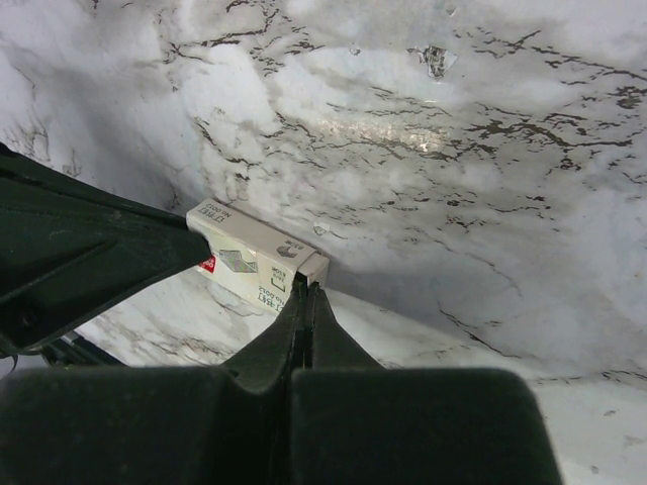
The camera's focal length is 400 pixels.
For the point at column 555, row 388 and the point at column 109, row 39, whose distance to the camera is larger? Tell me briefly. The point at column 109, row 39, I'd say.
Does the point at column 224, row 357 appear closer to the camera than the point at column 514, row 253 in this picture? no
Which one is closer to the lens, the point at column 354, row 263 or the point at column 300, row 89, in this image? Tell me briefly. Looks like the point at column 300, row 89.
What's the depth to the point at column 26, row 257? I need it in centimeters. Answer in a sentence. I'd say 14.3 cm.
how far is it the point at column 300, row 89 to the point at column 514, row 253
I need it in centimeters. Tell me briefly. Straight line: 7.8 cm.
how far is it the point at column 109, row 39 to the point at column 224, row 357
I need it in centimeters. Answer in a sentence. They're about 17.5 cm apart.
